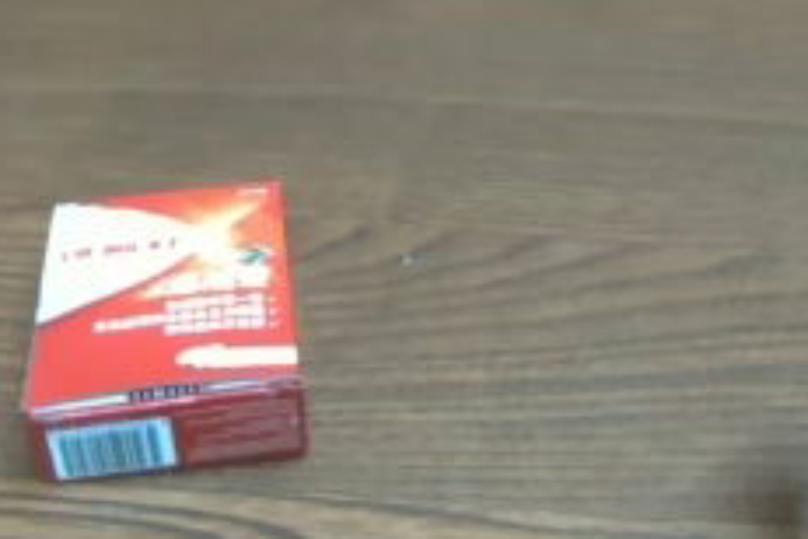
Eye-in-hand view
What's the actual width across the red box? No need to be exact.
around 7 centimetres
From where this photo was taken, how far away is the red box? No need to be exact.
around 30 centimetres
